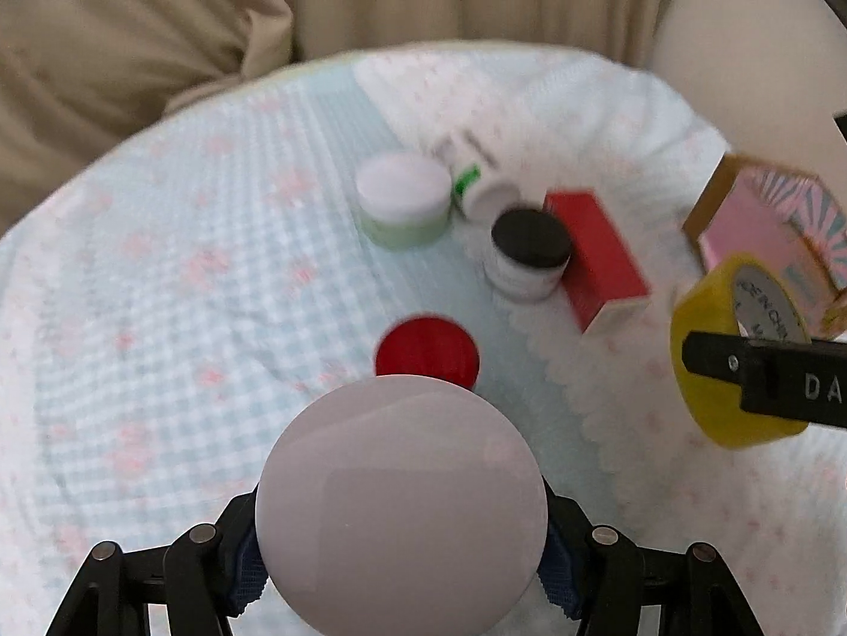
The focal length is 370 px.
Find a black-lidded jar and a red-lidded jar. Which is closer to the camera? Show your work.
Black-lidded jar: at (529, 251), depth: about 21.0 cm
Red-lidded jar: at (426, 357), depth: about 18.4 cm
Depths: 18.4 < 21.0
Closer: red-lidded jar
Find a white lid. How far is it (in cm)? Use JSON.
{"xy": [398, 509], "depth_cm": 7.3}
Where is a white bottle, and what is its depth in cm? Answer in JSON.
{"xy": [477, 174], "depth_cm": 23.9}
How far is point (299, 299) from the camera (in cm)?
24.3
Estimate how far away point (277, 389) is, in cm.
21.6
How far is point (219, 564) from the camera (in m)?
0.067
